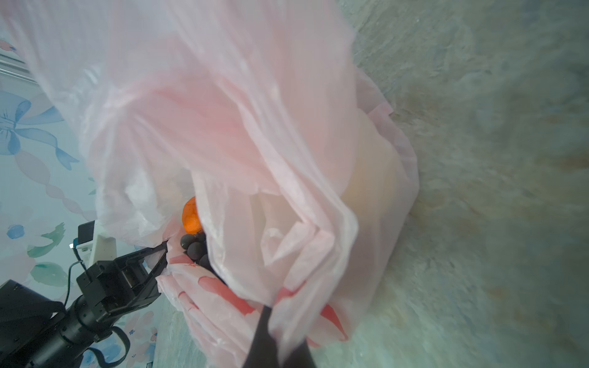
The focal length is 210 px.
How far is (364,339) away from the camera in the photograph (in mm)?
137

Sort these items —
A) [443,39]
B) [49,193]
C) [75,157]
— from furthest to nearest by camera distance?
[75,157], [49,193], [443,39]

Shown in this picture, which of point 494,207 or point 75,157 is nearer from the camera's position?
point 494,207

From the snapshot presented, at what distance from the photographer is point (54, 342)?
10.22 inches

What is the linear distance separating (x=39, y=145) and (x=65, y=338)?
0.519 metres

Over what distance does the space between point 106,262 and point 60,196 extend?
0.435 meters

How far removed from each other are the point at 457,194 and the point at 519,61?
0.065 meters

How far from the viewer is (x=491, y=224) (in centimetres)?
9.9

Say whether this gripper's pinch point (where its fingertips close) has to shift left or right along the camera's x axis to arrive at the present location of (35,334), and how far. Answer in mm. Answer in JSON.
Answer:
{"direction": "left", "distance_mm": 307}

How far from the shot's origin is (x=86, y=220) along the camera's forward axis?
1.884ft

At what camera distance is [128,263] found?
297 millimetres

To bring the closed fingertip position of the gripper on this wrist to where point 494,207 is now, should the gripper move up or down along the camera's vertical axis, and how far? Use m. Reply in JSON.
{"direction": "up", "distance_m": 0.040}

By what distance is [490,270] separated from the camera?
97 millimetres

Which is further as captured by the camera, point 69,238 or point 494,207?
point 69,238

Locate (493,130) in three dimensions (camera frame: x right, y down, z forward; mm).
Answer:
(107, -25, 103)

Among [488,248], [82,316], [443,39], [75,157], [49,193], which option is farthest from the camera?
[75,157]

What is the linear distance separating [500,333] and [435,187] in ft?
0.217

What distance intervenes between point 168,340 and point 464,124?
0.654 m

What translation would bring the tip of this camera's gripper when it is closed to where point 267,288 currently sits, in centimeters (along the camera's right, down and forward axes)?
(-0.4, -0.2, 0.8)

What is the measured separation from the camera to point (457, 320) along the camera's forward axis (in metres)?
0.103

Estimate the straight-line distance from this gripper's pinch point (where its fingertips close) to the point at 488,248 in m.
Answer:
0.104

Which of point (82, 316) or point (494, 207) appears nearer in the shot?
point (494, 207)

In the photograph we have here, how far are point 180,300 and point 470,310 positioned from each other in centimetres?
18.9

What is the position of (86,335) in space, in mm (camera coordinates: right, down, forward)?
(-248, 183, 266)

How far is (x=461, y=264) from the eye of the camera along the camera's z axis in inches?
4.13

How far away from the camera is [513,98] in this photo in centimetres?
9.9

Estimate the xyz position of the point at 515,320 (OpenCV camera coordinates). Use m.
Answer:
(0.102, 0.055, 0.089)
